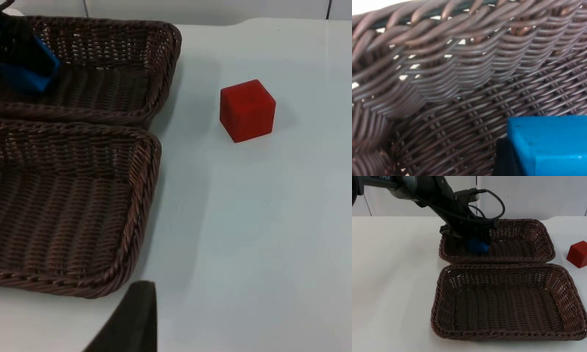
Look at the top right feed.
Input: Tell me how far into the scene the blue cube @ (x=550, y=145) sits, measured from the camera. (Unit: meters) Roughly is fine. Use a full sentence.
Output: Along the camera's viewing axis, the blue cube @ (x=550, y=145) is 0.09 m out.
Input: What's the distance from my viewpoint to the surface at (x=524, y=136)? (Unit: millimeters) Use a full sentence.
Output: In camera coordinates, the surface at (x=524, y=136) has a depth of 97 mm.
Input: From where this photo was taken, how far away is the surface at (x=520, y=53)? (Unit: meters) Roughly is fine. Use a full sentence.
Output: The range from the camera to the surface at (x=520, y=53) is 0.13 m.
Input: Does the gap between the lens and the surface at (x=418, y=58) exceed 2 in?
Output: Yes
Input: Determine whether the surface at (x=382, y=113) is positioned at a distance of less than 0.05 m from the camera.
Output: No
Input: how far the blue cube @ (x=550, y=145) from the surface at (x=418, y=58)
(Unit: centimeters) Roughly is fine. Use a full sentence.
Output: Measured point to point, the blue cube @ (x=550, y=145) and the surface at (x=418, y=58) are 6 cm apart.
